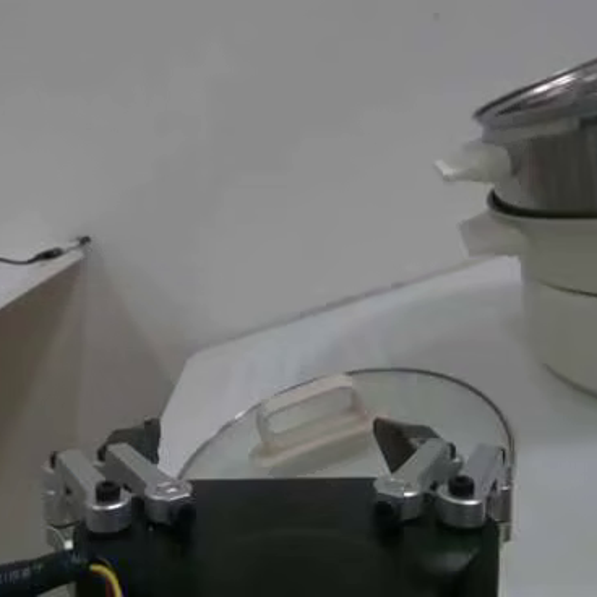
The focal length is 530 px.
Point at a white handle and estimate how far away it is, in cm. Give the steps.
Pixel: (341, 424)
Edges: (293, 388), (315, 449)
Size in pixels = √((315 - 293)² + (449 - 388)²) = 65 px
Real size ≈ 5.2 cm
Depth = focal length · real size / size in pixels = 530 · 5.2 / 65 = 42.4 cm
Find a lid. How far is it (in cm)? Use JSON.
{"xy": [302, 435], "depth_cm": 43.5}
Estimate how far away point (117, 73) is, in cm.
70.8
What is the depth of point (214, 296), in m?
0.794
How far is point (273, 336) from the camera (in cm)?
75.4
